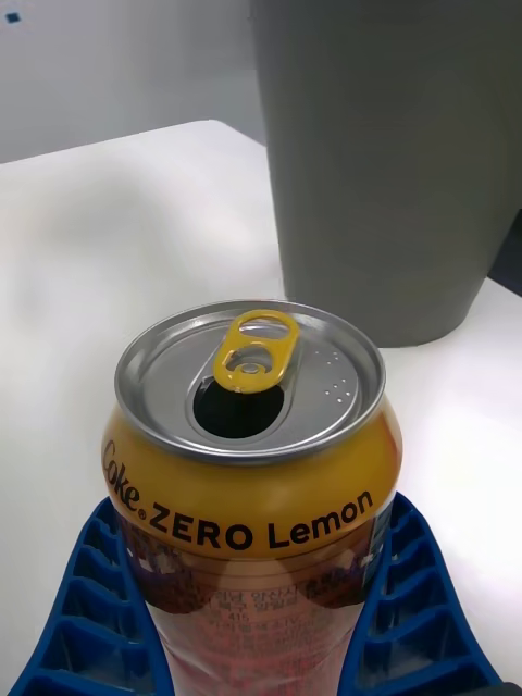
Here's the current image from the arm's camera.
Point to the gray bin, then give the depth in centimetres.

<390, 163>, 22.7 centimetres

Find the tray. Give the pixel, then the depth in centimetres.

I can't spot any tray.

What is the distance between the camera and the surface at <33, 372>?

32.7 centimetres

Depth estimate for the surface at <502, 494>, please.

24.1 centimetres

